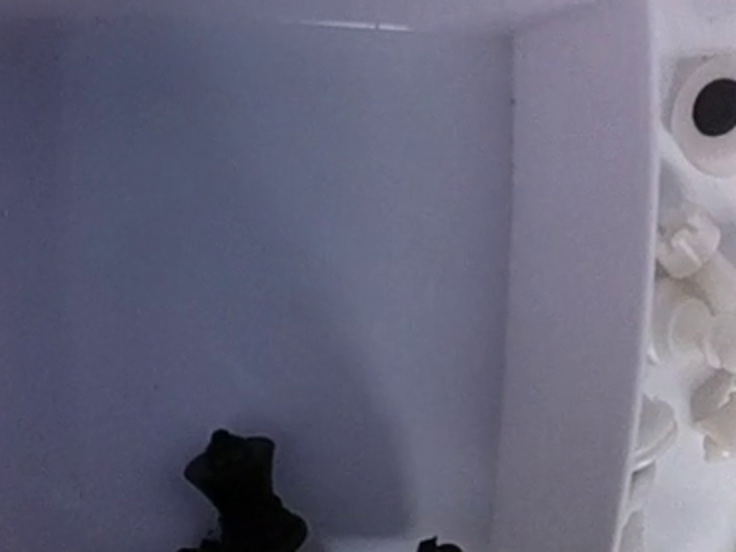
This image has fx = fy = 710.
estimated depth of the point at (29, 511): 3.5 inches.
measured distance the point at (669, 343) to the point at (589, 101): 1.8 inches.
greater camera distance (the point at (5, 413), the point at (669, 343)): The point at (669, 343).
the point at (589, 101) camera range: 3.2 inches.
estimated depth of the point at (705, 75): 4.0 inches.
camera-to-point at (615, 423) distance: 3.1 inches.
